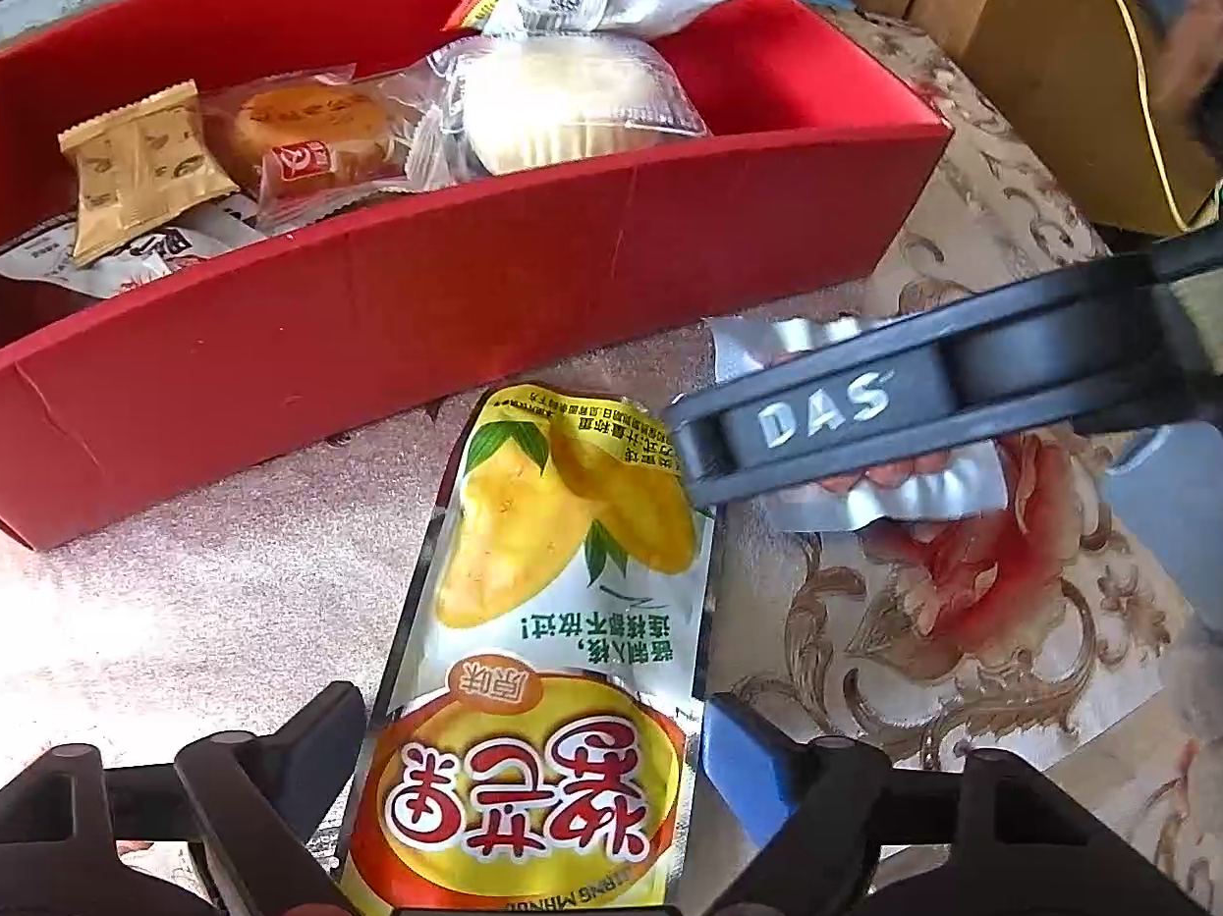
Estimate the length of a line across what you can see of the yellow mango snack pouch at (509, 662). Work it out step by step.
Physical size: about 6.4 cm
Edge pixels: (395, 650), (693, 683)
Size in pixels = sqrt((693 - 395)^2 + (683 - 650)^2) = 300 px
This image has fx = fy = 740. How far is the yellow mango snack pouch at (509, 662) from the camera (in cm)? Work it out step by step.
Distance = focal length * physical size / size in pixels = 740 * 6.4 / 300 = 15.8 cm
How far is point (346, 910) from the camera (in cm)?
6.3
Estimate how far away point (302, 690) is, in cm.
15.9
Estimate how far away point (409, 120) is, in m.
0.204
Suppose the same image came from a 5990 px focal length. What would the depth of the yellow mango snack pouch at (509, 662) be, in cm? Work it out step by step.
Distance = focal length * physical size / size in pixels = 5990 * 6.4 / 300 = 127.8 cm
